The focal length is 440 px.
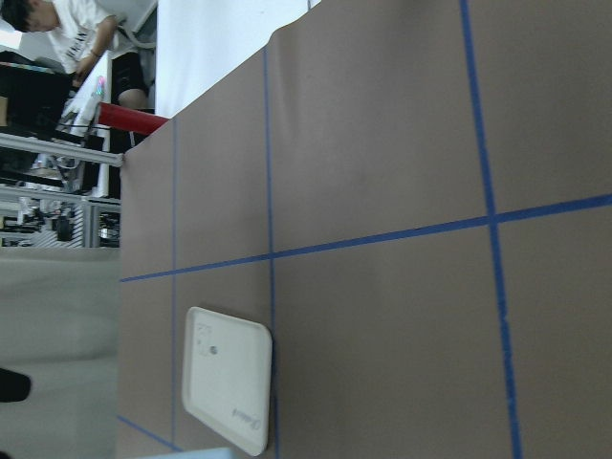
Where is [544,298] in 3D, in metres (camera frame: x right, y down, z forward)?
(0.227, 0.068, 0.423)

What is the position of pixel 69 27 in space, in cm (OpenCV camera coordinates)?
(-136.1, -115.0, 252.2)

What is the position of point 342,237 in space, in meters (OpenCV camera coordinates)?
(0.052, 0.014, 0.640)

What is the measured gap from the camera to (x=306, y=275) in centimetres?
69.5

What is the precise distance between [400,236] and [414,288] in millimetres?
68

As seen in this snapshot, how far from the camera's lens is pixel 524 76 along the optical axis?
45.5cm

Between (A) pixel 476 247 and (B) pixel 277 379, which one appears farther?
(B) pixel 277 379

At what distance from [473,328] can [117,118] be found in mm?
1159

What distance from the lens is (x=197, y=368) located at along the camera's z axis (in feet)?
3.08

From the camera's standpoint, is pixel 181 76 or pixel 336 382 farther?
pixel 181 76

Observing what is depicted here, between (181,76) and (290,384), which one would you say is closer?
(290,384)

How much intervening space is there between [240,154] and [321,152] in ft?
0.80

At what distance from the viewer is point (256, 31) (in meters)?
1.06

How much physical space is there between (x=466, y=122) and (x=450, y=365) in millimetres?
274

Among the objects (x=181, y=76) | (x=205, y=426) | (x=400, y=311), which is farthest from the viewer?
(x=181, y=76)

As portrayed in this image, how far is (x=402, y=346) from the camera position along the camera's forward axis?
1.787ft

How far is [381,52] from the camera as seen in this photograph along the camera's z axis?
610 mm

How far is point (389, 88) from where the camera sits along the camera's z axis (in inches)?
23.34

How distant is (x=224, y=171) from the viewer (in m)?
0.92

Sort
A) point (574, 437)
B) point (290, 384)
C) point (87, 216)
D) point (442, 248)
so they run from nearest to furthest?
point (574, 437) < point (442, 248) < point (290, 384) < point (87, 216)

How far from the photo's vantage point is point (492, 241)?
0.47 meters

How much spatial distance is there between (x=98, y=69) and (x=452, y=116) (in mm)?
2145

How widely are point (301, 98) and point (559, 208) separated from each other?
0.45 metres
